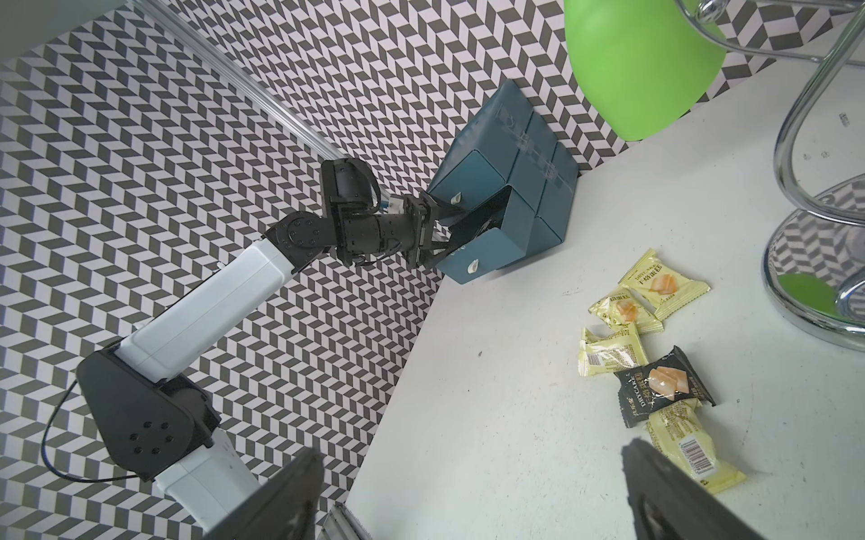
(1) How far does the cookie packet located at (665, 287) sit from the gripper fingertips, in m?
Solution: 0.325 metres.
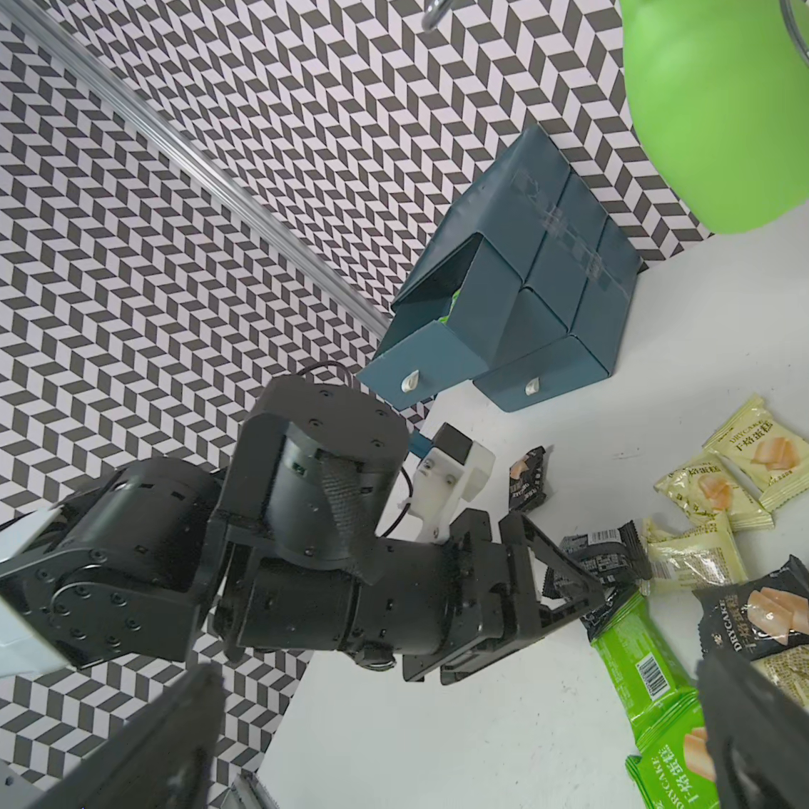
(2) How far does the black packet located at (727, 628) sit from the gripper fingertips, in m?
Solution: 0.269 metres.
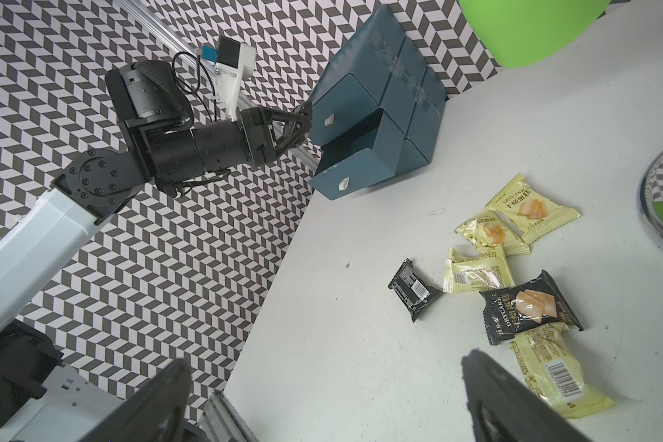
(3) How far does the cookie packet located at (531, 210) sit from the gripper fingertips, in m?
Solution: 0.328 metres.
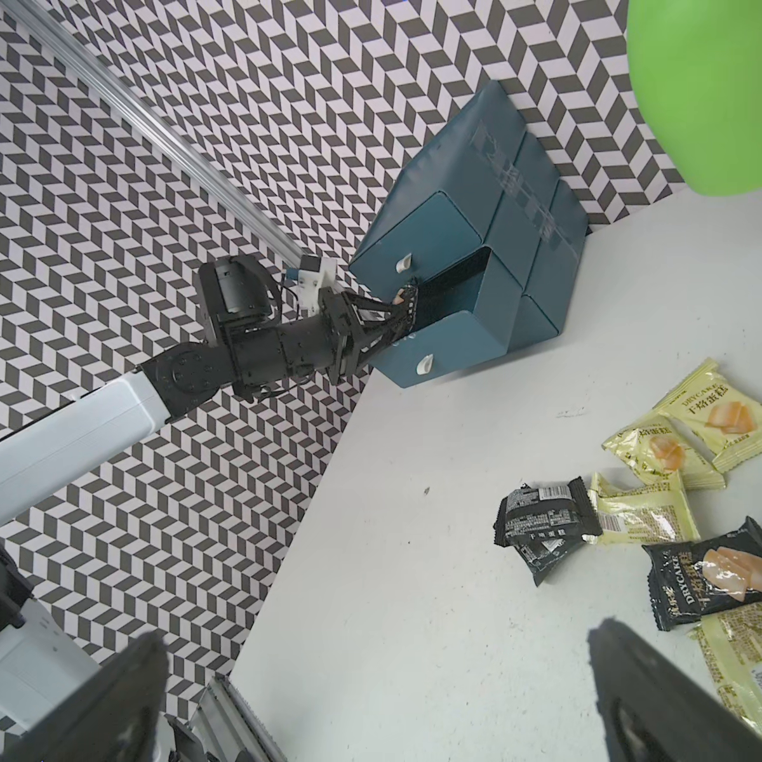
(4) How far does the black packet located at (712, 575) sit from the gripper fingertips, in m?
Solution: 0.271 metres.
